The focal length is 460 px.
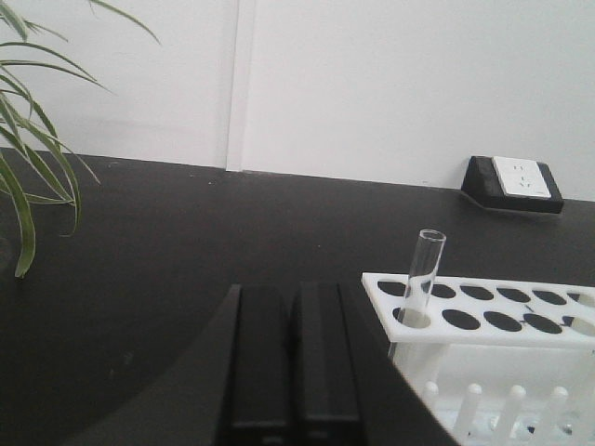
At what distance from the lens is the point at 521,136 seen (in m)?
0.850

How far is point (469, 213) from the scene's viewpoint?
2.491 ft

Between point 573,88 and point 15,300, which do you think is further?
point 573,88

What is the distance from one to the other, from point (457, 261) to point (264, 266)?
0.254 m

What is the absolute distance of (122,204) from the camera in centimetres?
60.8

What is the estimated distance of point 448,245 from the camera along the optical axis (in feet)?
2.065

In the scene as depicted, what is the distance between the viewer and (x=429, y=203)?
777 mm

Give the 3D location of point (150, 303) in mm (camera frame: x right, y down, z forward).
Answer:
(-123, 91, 417)

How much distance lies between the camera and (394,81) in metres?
0.784

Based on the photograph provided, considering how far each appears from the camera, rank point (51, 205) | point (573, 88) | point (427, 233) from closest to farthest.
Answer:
point (427, 233) < point (51, 205) < point (573, 88)

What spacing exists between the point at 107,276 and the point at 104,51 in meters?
0.418

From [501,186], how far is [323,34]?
15.82 inches

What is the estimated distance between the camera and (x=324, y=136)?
809 millimetres

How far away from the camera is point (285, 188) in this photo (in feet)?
2.457

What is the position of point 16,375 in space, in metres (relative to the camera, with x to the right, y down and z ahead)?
(-0.187, 0.119, 0.320)

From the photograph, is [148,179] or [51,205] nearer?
[51,205]

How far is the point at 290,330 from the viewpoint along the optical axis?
0.328 feet

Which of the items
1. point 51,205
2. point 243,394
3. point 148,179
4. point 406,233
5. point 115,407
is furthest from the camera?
point 148,179

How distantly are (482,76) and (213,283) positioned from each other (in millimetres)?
610

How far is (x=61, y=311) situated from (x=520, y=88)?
2.593 feet

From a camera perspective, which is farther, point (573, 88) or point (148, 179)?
point (573, 88)

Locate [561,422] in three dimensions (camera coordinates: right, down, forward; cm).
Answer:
(20.1, 16.0, 33.7)

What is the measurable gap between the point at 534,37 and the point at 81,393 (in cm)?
83.3
